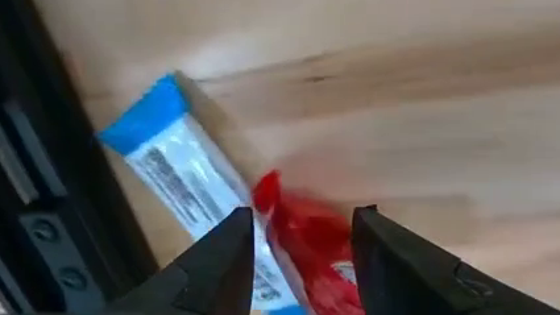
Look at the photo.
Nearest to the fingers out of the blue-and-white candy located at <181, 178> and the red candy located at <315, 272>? The red candy.
